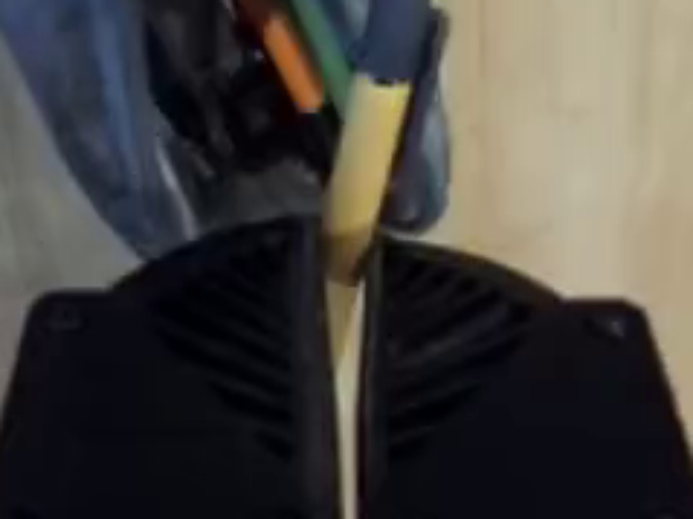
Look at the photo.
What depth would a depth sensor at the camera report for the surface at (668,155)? Its depth is about 422 mm.
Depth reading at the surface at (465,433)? It's about 133 mm away.
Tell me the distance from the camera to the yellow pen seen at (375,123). Looks like 171 mm.
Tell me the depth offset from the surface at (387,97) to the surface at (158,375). Just about -25 mm.
